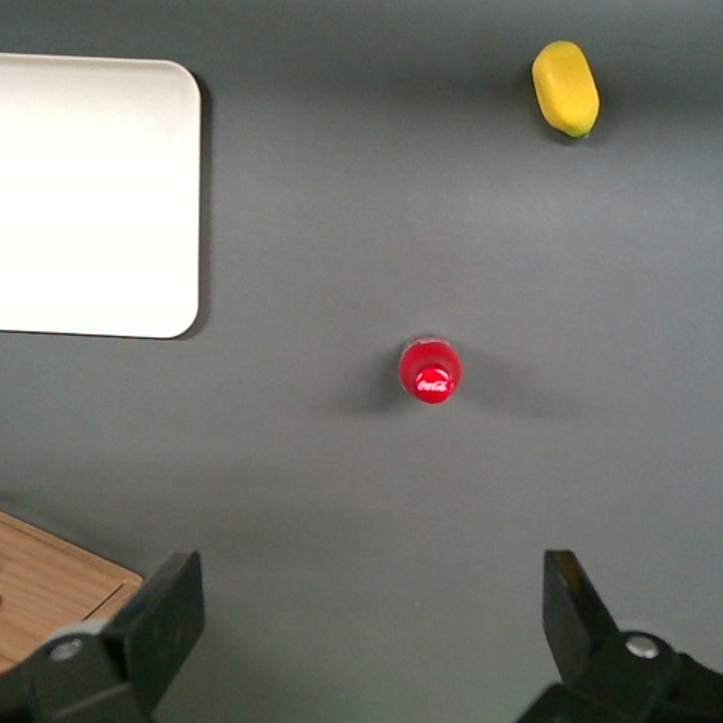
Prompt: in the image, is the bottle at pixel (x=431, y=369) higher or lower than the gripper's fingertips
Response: higher

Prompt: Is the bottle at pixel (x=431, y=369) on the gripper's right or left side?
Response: right

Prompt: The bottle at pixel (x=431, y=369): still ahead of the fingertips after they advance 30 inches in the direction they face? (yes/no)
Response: no

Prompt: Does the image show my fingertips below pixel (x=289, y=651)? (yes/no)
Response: no

